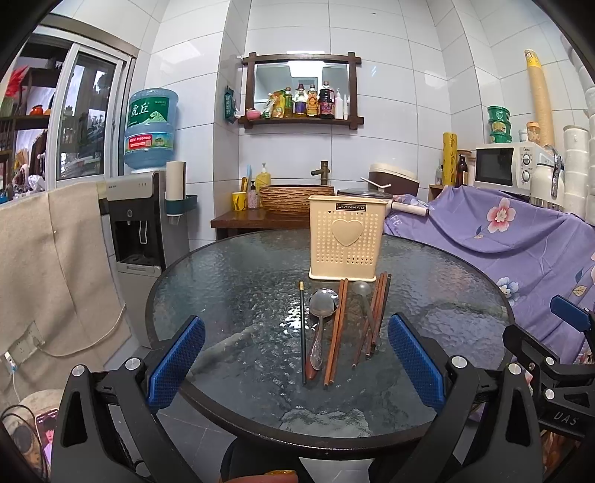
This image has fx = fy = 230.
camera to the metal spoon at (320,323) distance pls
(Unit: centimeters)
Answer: 29.6
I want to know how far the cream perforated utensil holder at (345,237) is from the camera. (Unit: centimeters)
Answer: 40.7
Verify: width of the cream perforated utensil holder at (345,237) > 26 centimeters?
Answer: no
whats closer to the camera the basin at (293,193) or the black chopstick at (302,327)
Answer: black chopstick
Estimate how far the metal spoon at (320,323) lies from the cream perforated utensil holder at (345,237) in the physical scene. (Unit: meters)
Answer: 0.173
